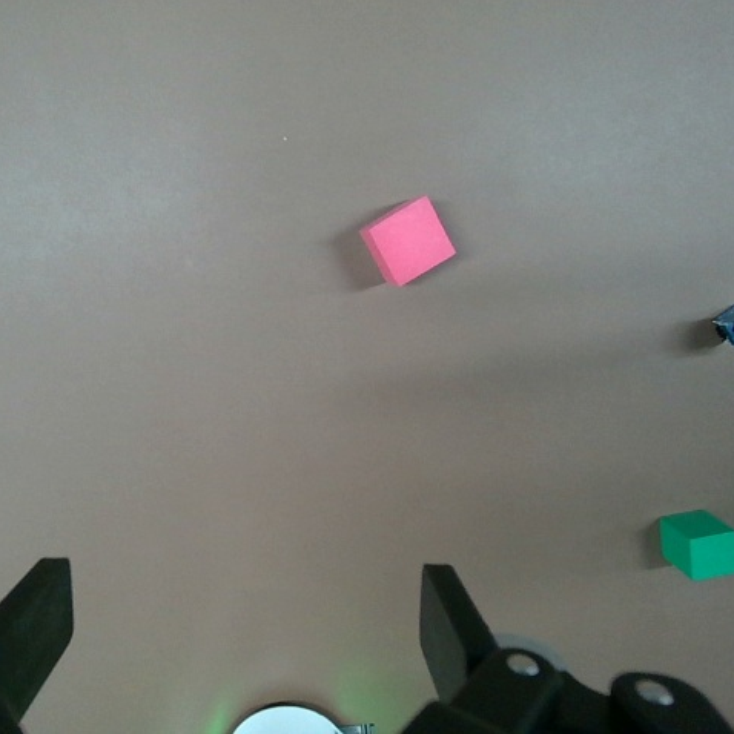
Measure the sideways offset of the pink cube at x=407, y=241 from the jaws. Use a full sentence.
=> The arm's lateral step to align the jaws with the pink cube at x=407, y=241 is 11.9 centimetres to the right.
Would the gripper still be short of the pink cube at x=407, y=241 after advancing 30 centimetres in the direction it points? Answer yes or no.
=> Yes.
